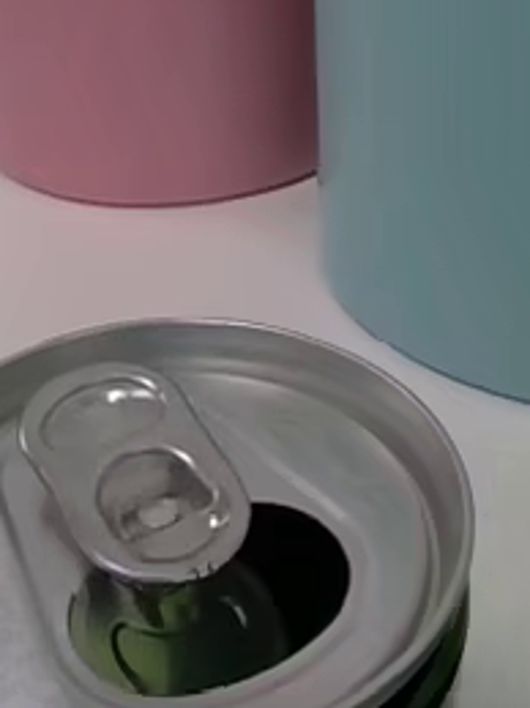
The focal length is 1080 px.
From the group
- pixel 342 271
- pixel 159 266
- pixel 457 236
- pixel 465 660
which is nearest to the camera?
pixel 465 660

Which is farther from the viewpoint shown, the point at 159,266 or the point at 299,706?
the point at 159,266

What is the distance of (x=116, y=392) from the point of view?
0.332 feet

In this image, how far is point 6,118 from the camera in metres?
0.342

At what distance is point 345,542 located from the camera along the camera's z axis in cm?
8.9

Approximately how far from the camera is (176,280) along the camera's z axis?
310 millimetres

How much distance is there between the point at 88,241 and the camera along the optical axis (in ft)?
1.081

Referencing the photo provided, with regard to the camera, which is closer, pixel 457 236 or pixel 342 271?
pixel 457 236

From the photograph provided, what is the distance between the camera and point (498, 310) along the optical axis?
250 mm

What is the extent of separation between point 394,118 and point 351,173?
1.04 inches

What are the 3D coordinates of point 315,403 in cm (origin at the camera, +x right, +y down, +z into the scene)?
(0.5, 0.5, 10.2)

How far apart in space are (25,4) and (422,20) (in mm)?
137

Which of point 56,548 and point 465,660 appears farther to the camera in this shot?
point 465,660

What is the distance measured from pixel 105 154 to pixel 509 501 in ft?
0.554

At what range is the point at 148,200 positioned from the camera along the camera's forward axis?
1.120 ft

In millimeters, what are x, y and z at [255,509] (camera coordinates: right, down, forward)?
(-1, 13, 93)

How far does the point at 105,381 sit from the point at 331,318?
0.193m

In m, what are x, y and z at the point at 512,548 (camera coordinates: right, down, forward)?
(0.050, 0.039, 0.224)

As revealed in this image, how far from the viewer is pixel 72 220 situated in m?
0.341

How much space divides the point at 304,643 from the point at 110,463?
0.93 inches

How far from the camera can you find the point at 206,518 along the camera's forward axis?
0.088 metres

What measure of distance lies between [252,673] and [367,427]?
2.7cm

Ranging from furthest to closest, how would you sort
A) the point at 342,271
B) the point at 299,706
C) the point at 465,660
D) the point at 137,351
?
the point at 342,271 → the point at 465,660 → the point at 137,351 → the point at 299,706
